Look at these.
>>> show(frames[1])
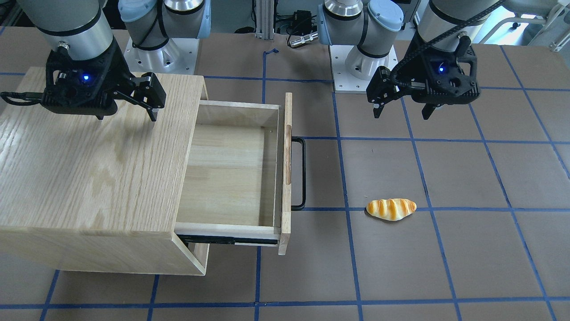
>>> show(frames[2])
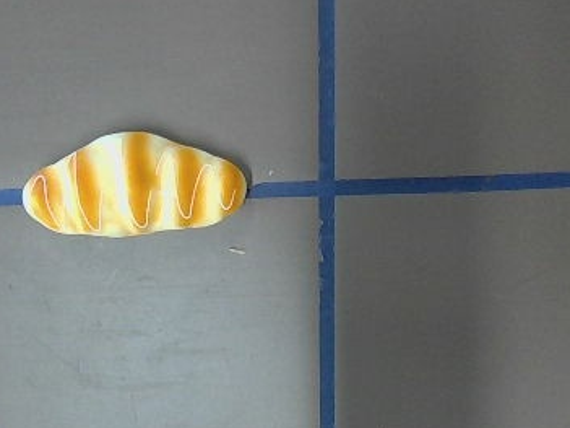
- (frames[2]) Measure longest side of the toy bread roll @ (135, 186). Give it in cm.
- Roughly 13.2 cm
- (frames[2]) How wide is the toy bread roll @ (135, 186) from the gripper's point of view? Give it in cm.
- Roughly 6.1 cm
